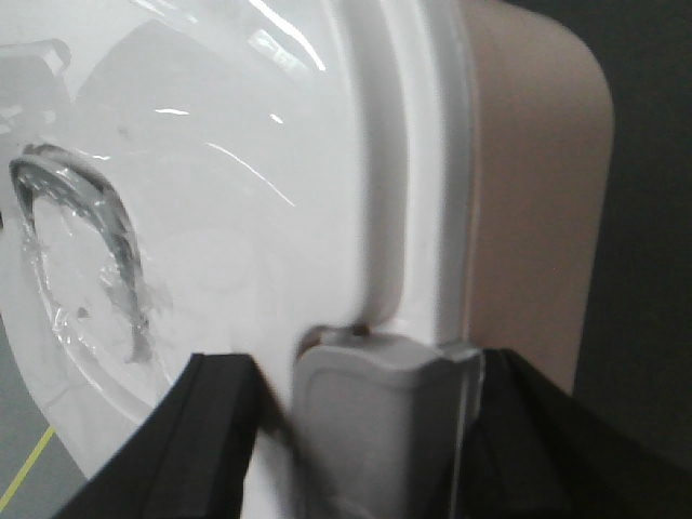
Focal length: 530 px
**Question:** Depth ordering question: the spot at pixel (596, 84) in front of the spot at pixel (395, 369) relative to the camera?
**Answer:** Nope

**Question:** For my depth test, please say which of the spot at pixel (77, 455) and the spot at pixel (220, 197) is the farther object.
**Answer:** That would be the spot at pixel (77, 455).

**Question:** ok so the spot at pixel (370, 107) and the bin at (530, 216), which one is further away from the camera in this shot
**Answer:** I think the bin at (530, 216).

